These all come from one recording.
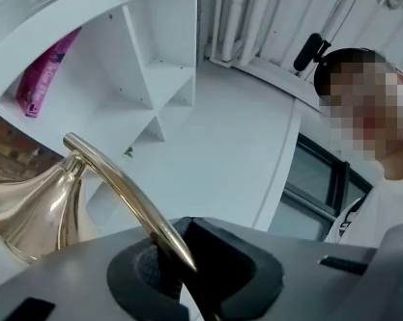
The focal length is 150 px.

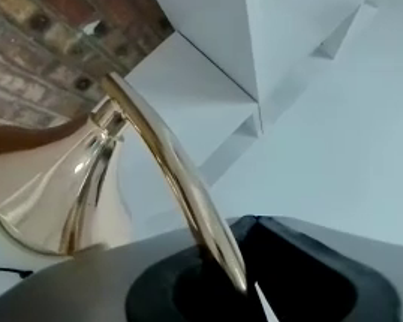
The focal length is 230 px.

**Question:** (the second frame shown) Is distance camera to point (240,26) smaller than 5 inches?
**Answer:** No.

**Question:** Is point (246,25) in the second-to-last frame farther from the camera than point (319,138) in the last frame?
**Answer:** Yes.

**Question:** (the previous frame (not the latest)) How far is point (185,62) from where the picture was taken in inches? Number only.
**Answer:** 24.7

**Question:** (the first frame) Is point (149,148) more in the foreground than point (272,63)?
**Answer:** Yes.

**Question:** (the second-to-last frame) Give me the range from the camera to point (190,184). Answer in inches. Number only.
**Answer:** 36.0

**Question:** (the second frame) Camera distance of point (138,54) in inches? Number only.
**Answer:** 20.1

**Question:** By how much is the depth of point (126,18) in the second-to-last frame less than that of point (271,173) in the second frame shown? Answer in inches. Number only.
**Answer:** 20.2

